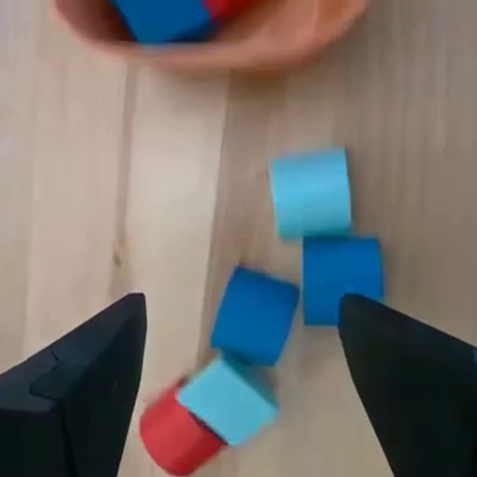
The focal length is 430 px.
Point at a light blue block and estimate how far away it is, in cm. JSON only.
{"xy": [309, 174], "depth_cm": 17.3}
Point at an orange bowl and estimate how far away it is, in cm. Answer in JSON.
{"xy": [282, 31], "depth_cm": 18.2}
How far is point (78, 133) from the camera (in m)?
0.207
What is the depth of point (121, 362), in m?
0.085
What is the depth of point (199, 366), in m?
0.208
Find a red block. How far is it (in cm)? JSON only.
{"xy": [183, 444], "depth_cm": 19.3}
